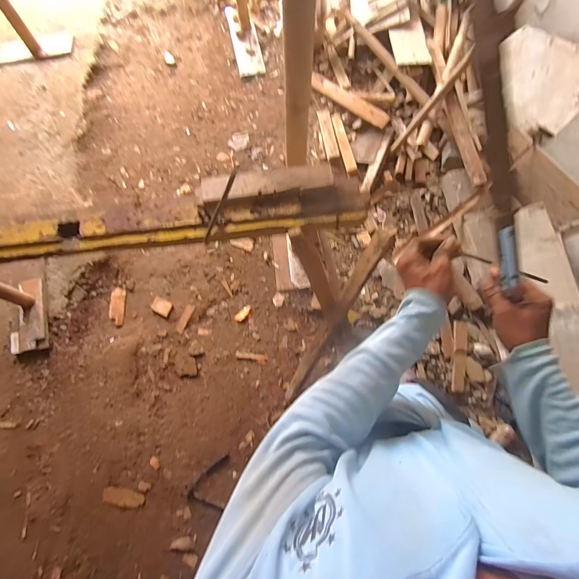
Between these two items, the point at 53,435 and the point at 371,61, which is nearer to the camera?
the point at 53,435

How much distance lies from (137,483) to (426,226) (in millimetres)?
1716

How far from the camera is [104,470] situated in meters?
1.35

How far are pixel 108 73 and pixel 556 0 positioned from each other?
233.0 cm

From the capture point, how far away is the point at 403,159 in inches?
65.27

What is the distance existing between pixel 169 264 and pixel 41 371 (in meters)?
0.73

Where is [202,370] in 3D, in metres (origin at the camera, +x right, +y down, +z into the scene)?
(-0.391, 0.361, 1.450)

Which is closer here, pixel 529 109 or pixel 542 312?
pixel 542 312

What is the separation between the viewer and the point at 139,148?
71.86 inches

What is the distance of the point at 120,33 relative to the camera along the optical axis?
2.07 metres

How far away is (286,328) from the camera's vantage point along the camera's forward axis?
1518mm

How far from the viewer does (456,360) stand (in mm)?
1431

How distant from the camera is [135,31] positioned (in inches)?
81.94

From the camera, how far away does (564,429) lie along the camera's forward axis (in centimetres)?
39.6

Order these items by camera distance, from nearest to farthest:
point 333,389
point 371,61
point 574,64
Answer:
1. point 333,389
2. point 574,64
3. point 371,61

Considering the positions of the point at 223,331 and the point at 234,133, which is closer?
the point at 223,331

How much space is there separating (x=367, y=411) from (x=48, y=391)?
1.58 meters

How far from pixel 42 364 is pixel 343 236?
4.980 feet

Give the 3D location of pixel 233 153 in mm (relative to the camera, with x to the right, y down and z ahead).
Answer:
(-310, -756, 1807)

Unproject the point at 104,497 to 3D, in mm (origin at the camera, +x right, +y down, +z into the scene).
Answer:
(-753, 844, 1315)

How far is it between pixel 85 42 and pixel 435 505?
2.79 meters

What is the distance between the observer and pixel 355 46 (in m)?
1.89

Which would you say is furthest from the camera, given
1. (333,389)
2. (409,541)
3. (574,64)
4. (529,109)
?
(529,109)
